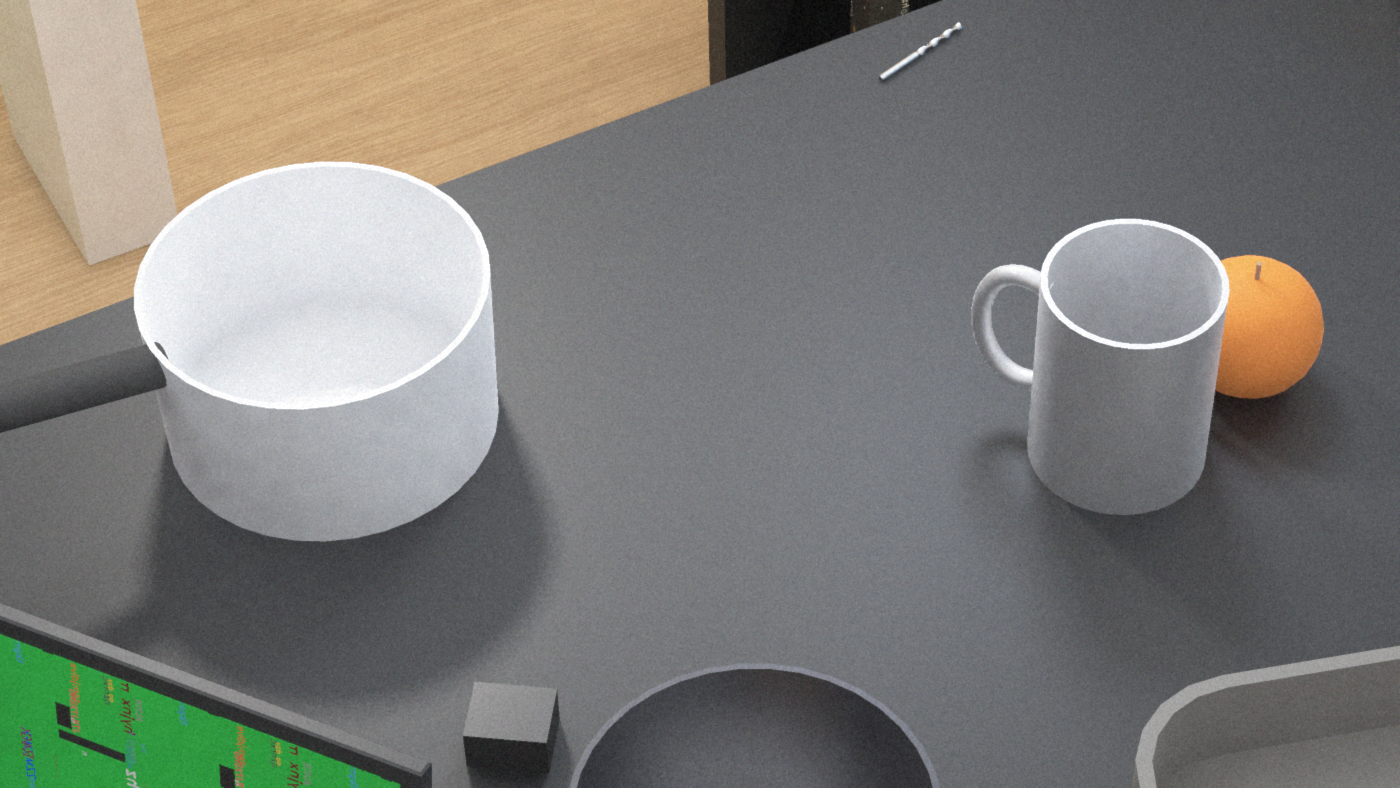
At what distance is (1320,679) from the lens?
1349mm

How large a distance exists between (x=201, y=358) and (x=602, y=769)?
357mm

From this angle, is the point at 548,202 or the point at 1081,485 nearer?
the point at 1081,485

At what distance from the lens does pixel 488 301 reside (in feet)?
4.81

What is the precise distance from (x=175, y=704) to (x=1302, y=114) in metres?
0.78

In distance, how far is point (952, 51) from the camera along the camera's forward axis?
1.72 metres

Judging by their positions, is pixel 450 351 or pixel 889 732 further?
pixel 450 351

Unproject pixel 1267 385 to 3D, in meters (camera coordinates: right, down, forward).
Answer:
(0.277, -0.004, 1.501)

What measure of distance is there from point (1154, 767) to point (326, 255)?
50.7cm

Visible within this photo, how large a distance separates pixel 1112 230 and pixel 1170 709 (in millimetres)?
250

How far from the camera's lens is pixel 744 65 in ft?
9.90

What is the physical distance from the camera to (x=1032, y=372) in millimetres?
1504

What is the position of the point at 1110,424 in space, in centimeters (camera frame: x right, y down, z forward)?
(19.2, 1.4, 143.7)

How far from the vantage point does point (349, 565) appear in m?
1.47

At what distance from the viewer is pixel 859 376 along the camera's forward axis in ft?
5.08

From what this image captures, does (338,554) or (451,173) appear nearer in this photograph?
(338,554)

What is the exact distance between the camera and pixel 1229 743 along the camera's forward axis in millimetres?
1371

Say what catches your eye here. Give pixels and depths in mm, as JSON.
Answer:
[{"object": "block", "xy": [511, 727], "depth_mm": 1371}, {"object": "mug", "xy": [1108, 392], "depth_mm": 1423}]
